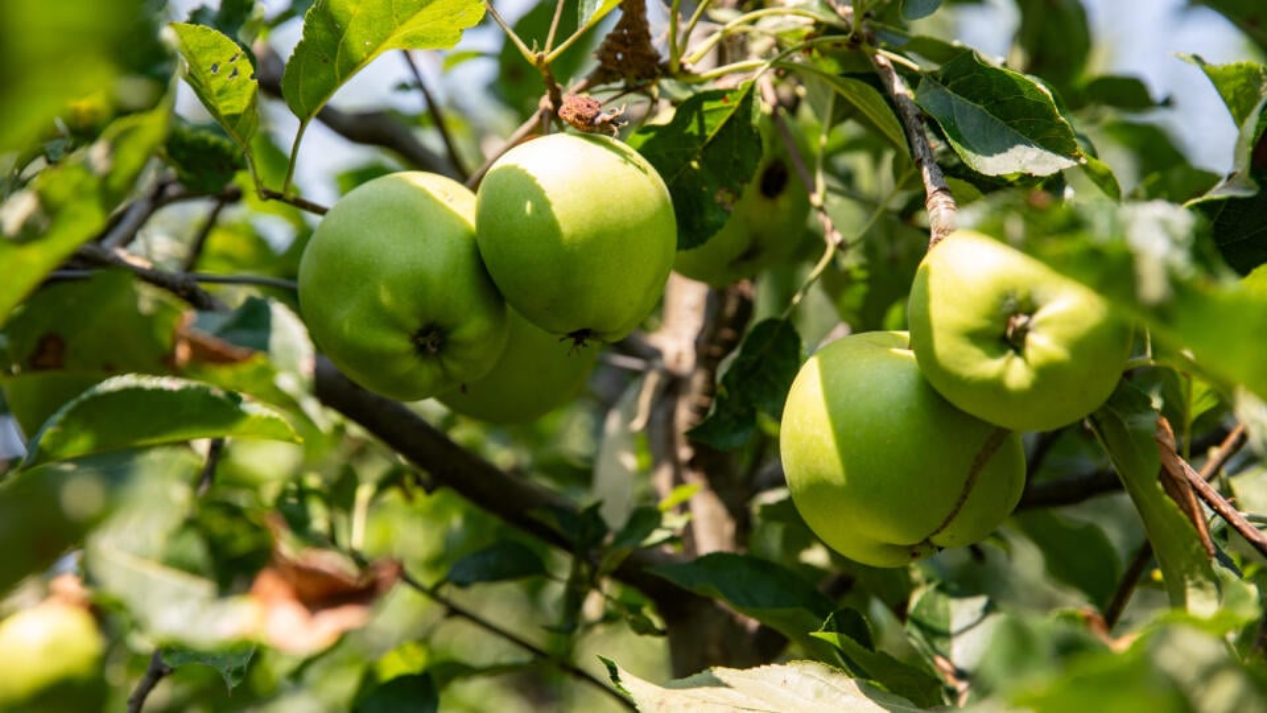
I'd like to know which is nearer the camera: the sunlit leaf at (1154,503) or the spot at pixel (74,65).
the spot at pixel (74,65)
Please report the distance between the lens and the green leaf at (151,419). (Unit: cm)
45.5 cm
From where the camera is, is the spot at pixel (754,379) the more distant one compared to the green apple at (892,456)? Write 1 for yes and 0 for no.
1
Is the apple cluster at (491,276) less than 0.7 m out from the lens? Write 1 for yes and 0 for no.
1
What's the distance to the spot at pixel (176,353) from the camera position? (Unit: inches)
21.1 in
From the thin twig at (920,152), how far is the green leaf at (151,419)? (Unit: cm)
23.4 cm
